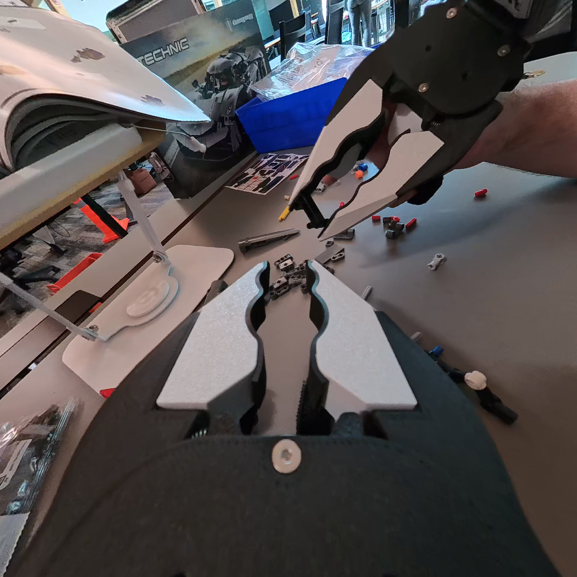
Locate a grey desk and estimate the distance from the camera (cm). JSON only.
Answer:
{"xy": [468, 312], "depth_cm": 18.7}

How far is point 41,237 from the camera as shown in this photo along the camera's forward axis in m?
3.02

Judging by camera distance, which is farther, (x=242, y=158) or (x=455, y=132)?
(x=242, y=158)

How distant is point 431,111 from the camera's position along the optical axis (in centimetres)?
15.9

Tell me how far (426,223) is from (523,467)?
0.711 feet

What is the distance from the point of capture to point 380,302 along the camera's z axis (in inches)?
8.62

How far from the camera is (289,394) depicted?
191mm

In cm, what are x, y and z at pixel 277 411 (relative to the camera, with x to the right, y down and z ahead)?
(-0.8, 9.4, 18.5)

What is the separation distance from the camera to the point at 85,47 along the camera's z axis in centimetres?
28.6

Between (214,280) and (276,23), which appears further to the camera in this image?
(276,23)

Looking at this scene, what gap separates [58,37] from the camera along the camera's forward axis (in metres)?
0.27

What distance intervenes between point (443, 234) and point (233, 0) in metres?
0.68

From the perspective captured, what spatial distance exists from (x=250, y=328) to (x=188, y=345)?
2.1 centimetres

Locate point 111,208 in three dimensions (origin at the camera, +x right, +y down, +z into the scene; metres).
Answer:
(-2.732, -1.230, 3.733)

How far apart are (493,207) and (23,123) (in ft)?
1.37

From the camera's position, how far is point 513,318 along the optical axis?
174mm

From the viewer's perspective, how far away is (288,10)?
471.8cm

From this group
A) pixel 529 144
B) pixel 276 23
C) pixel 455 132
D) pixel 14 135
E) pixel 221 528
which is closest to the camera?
pixel 221 528
